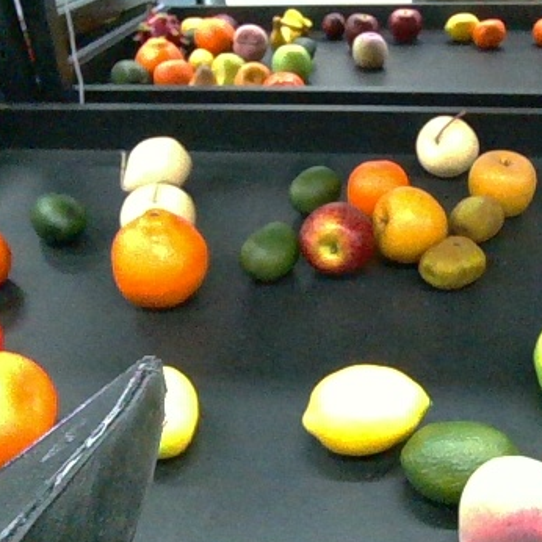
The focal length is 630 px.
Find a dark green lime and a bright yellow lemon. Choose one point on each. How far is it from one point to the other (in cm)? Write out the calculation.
Dark green lime: at (455, 459), depth ≈ 44.0 cm
Bright yellow lemon: at (365, 411), depth ≈ 48.6 cm
Difference in the image plane ≈ 6.7 cm
Depth difference = 48.6 - 44.0 = 4.6 cm
Total distance = √(difference in the image plane² + depth difference²) = √(6.7² + 4.6²) = 8.1 cm
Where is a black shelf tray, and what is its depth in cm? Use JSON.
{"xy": [252, 527], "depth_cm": 45.2}
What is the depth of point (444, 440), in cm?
45.2
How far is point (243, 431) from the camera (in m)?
0.530
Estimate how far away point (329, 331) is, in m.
0.656
